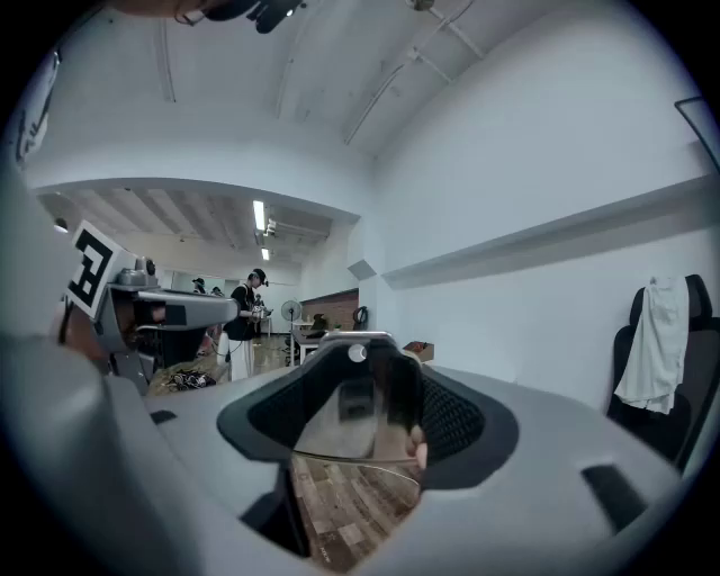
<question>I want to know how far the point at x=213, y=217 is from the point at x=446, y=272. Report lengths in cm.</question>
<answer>532.3 centimeters.</answer>
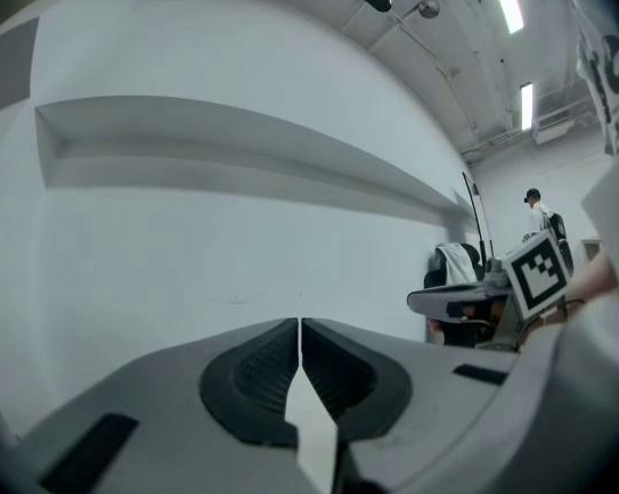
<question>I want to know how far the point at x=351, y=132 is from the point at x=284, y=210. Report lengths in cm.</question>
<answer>34.9 centimeters.</answer>
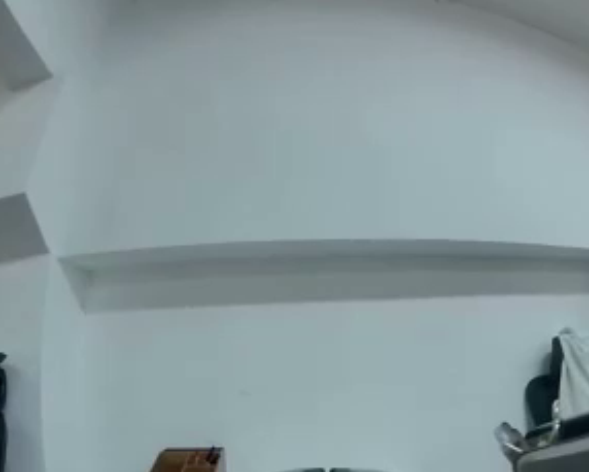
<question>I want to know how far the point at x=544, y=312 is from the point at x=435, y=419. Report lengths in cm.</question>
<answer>65.7 centimeters.</answer>
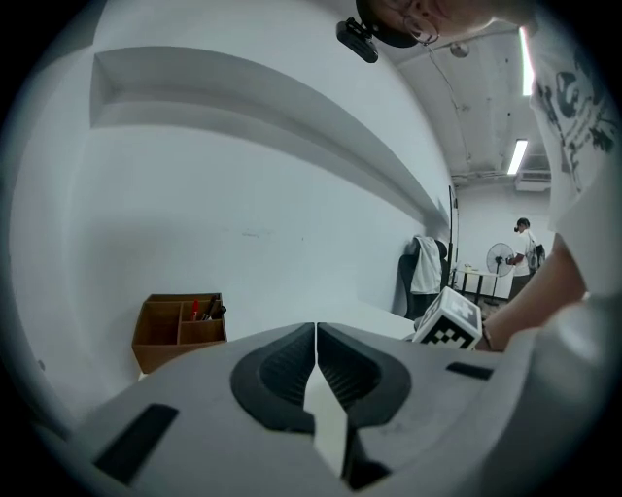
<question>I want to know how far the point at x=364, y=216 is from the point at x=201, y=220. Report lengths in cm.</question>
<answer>68.6 centimeters.</answer>
